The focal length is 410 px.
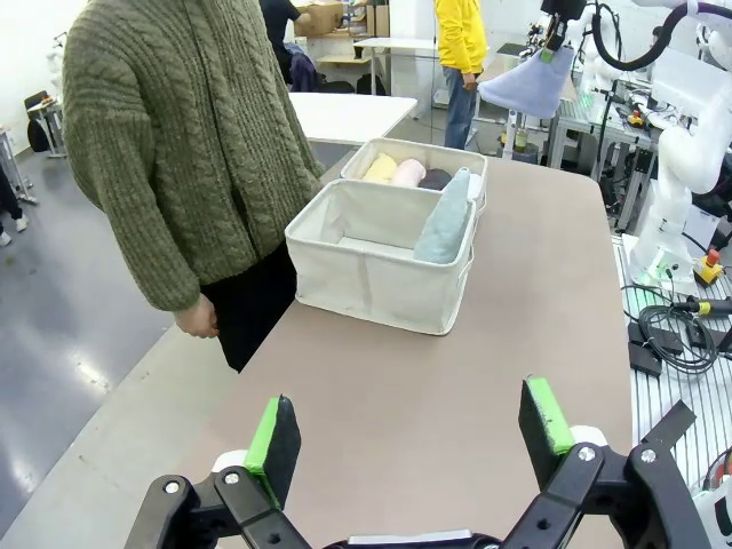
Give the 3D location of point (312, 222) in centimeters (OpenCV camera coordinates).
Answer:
(-9.0, -10.2, 73.5)

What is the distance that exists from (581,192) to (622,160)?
7.025ft

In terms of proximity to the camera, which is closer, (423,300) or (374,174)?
(423,300)

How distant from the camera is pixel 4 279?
2229 millimetres

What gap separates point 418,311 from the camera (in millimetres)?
637

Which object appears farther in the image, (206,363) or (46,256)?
(46,256)

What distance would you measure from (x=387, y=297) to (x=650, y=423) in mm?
587

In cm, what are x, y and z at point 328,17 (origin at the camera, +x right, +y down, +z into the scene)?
(-34.7, -263.1, 359.6)

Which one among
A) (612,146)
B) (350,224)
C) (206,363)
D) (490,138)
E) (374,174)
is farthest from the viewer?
(490,138)

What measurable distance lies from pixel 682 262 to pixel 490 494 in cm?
90.7

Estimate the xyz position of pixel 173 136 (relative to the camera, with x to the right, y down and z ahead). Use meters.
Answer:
(-0.286, -0.215, 0.555)

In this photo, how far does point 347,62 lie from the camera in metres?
3.65

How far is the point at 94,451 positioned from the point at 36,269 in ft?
5.75

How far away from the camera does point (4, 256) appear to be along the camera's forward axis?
96.28 inches

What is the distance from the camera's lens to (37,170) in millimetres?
3764

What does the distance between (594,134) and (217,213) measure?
222.6cm

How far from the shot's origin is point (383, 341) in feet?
2.14

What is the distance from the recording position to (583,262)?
0.79 m

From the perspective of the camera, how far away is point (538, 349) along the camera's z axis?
24.66 inches

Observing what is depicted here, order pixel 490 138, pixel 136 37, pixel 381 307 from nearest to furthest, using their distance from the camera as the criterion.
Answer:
pixel 136 37 → pixel 381 307 → pixel 490 138

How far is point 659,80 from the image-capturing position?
6.138 feet

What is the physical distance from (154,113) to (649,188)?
267.8cm

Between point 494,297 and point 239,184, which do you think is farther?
point 494,297
